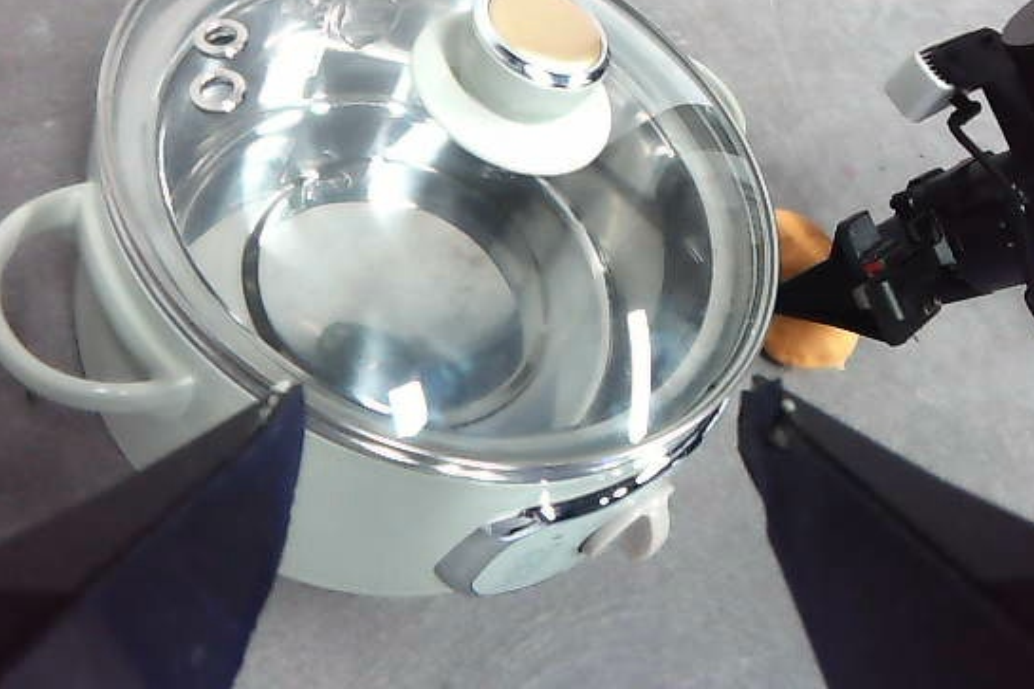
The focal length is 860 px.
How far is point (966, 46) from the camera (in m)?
0.366
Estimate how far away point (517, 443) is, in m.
0.244
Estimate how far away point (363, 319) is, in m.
0.378
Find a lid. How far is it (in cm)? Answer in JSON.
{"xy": [420, 181], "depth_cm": 41.7}
